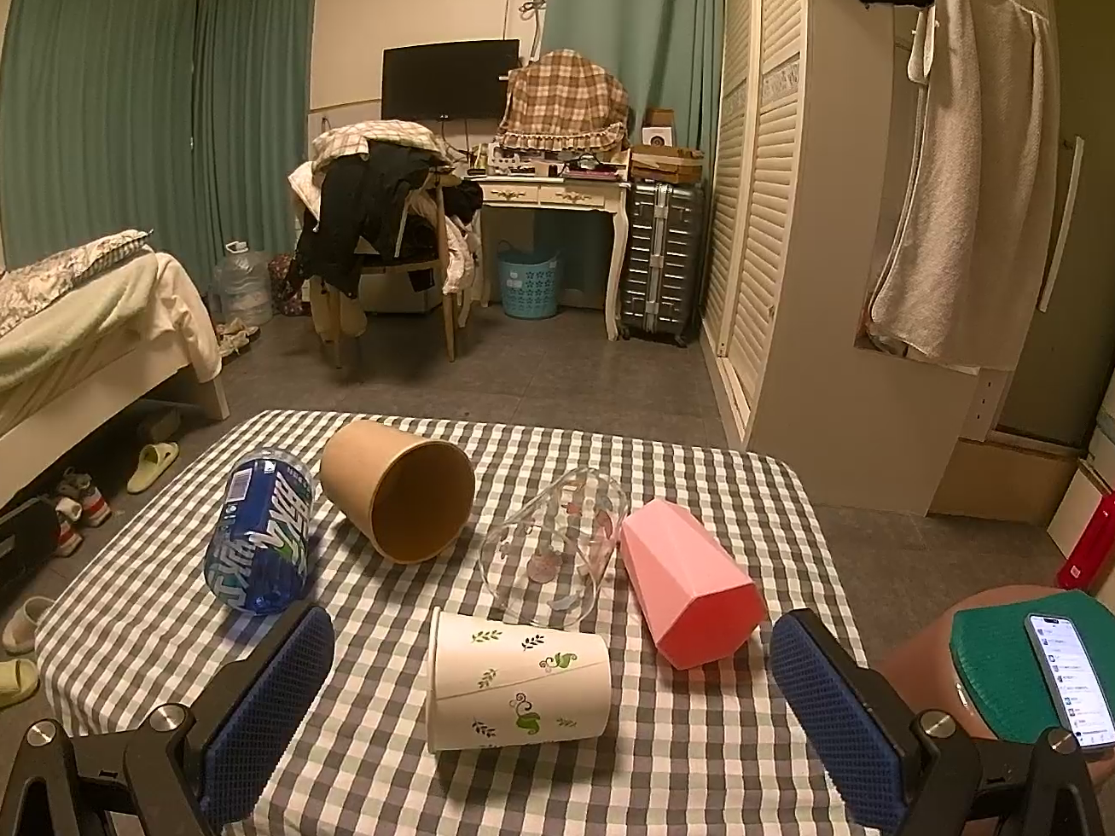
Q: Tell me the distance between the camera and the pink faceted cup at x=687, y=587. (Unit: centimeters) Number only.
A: 26.1
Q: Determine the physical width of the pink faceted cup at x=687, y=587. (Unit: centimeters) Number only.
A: 5.8
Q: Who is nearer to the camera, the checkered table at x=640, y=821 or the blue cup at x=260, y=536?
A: checkered table
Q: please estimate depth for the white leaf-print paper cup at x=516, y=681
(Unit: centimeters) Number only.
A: 21.1
